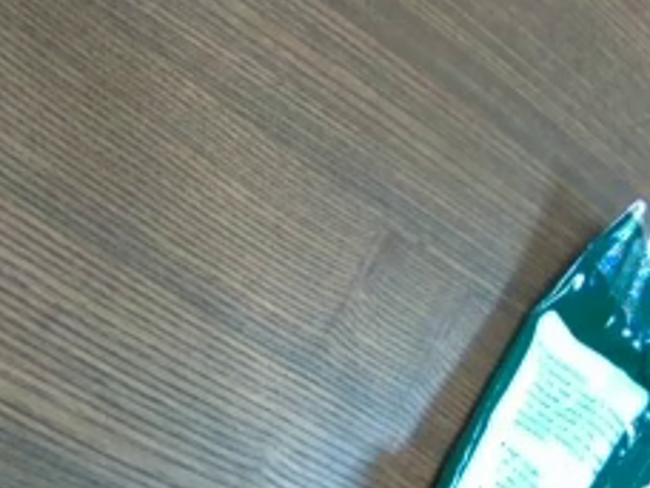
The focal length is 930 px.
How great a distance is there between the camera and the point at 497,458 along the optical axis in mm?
306

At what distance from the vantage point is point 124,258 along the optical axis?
0.242 metres

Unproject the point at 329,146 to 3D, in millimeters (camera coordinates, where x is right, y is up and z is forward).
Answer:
(1, 29, 271)

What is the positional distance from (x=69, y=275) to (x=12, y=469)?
51mm

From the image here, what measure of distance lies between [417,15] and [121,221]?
4.39 inches

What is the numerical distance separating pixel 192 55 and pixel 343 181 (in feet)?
0.195

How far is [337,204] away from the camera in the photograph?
27.5cm

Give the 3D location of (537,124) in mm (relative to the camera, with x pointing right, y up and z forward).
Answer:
(68, 40, 311)

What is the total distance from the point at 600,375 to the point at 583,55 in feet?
0.348

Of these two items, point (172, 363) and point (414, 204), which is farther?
point (414, 204)

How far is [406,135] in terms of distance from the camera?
0.934ft

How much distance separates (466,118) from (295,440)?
111mm

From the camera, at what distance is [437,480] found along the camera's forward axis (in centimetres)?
30.5

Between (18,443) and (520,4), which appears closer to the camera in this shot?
(18,443)

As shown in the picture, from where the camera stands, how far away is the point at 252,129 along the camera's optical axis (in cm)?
25.8

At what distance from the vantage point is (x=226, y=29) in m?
0.250

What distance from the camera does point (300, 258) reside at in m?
0.270

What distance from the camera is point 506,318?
31.3cm

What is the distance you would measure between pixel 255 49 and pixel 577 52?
12.0 centimetres

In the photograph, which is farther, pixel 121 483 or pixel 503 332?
pixel 503 332

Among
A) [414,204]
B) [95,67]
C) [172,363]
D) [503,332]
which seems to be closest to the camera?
[95,67]

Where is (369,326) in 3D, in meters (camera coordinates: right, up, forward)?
(0.012, -0.024, 0.285)

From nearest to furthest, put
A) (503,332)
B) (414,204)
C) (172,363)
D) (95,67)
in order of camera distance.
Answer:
(95,67) < (172,363) < (414,204) < (503,332)
